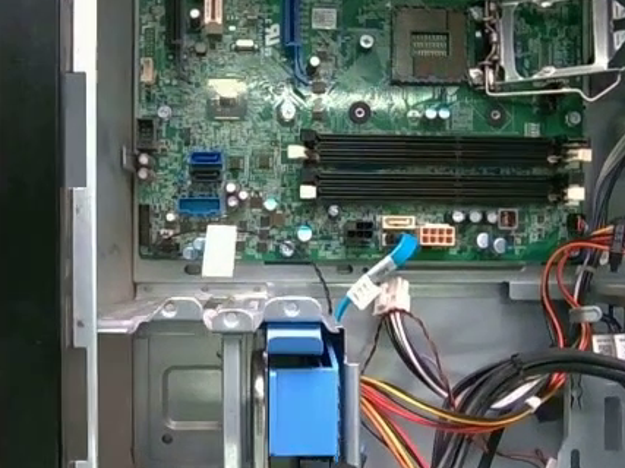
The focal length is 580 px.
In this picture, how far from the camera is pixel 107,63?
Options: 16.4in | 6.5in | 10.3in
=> 10.3in
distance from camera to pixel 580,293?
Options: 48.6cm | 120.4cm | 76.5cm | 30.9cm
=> 30.9cm
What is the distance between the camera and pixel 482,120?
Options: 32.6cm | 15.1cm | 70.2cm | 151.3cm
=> 32.6cm
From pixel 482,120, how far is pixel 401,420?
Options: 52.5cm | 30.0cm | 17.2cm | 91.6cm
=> 17.2cm
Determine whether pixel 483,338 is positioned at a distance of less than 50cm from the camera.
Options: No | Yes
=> Yes
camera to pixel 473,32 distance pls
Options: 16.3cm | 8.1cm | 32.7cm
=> 32.7cm
